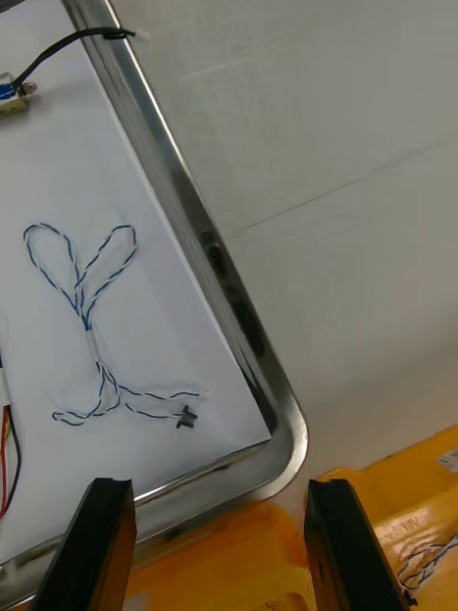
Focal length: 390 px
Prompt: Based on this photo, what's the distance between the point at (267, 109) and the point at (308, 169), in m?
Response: about 0.044 meters

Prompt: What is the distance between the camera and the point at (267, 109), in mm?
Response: about 236 millimeters

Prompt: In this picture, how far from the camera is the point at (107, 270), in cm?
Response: about 23.6 centimeters

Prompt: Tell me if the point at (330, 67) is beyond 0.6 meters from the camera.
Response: no

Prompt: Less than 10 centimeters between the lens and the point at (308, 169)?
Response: no

